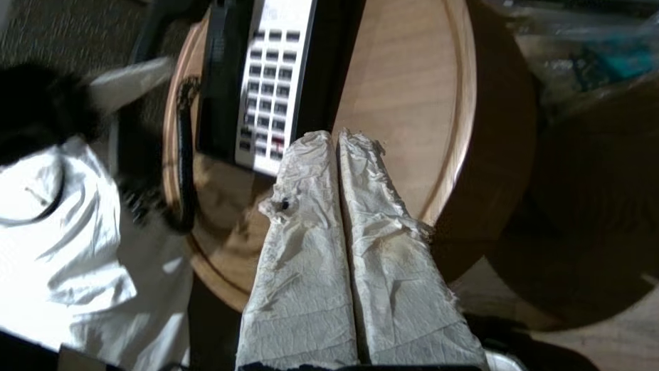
Identify whichever of the point at (x=273, y=138) and the point at (x=463, y=68) lies farther from the camera. Answer: point at (x=273, y=138)
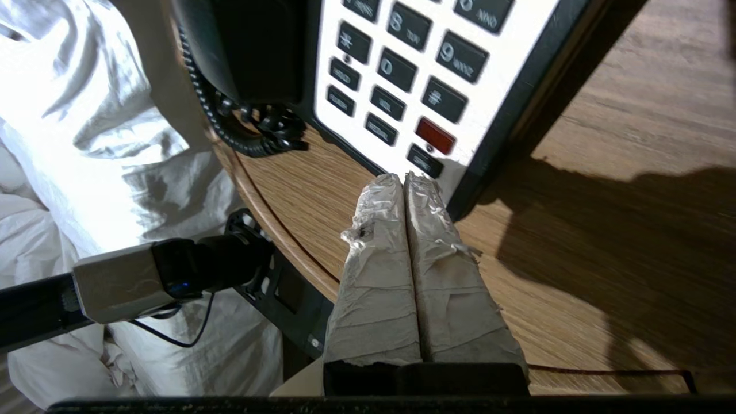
Identify whichever of the point at (x=297, y=300) and the point at (x=452, y=187) lies farther from the camera. Answer: point at (x=297, y=300)
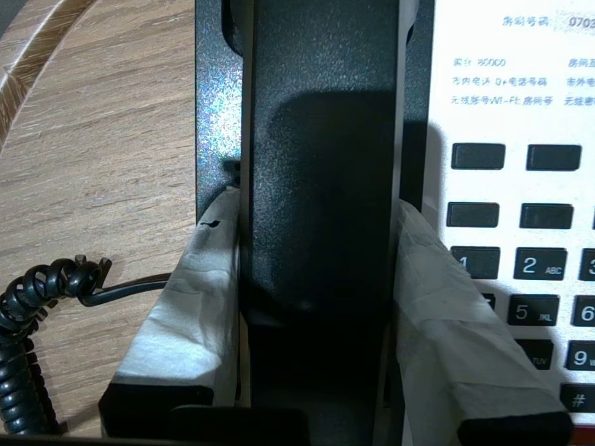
Identify whichever of the point at (x=451, y=173) and the point at (x=297, y=95) lies farther from the camera. Answer: point at (x=451, y=173)
